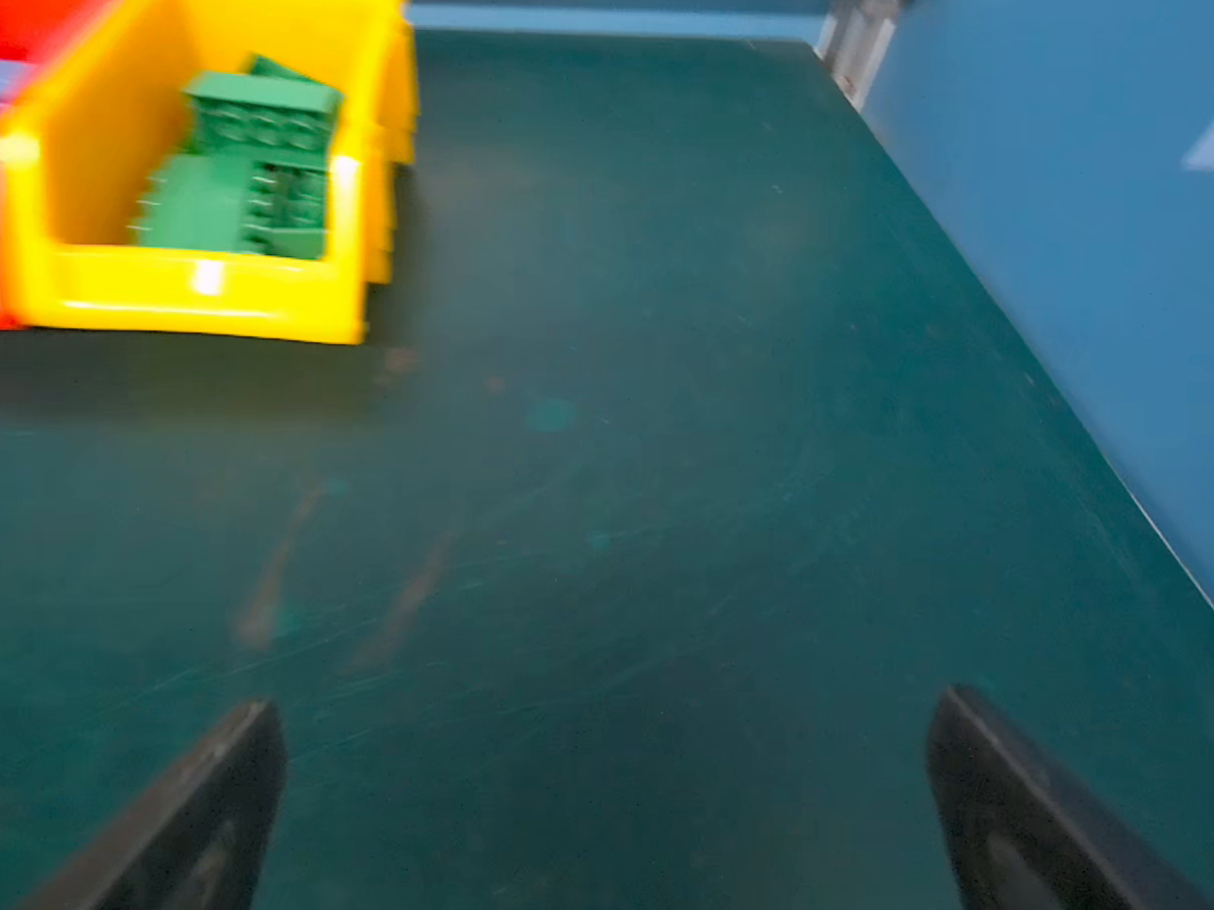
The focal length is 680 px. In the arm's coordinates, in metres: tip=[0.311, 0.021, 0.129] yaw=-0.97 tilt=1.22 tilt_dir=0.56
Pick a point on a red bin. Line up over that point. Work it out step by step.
Red bin: pixel (20, 8)
Going straight down, the gripper lands at: (531, 881)
Error right in the image ≈ -0.263 m
Error up in the image ≈ 0.315 m
Image right, in the arm's axes = (cos(yaw), sin(yaw)) = (cos(-0.97), sin(-0.97)) = (0.565, -0.825)
Image up, in the arm's axes = (-sin(yaw), cos(yaw)) = (0.825, 0.565)
Move = error right × image right + error up × image up = -0.263 × (0.565, -0.825) + 0.315 × (0.825, 0.565) = (0.111, 0.395) m
Goal = tip + move = (0.311, 0.021) + (0.111, 0.395) = (0.422, 0.416) m
Distance to move = √(0.111² + 0.395²) = 0.410 m
Lined up to begin with (within 0.02 m)? 0.410 ≥ 0.02, so no
